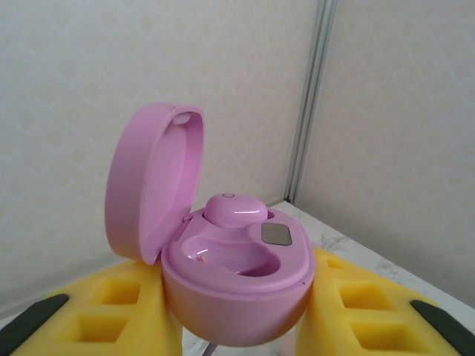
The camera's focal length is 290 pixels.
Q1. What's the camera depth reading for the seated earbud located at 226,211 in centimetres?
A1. around 9.3cm

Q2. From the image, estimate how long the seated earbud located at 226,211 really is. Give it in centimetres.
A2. around 2.1cm

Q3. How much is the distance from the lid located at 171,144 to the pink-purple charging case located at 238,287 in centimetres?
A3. around 5.2cm

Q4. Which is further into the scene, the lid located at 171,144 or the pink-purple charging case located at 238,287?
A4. the lid

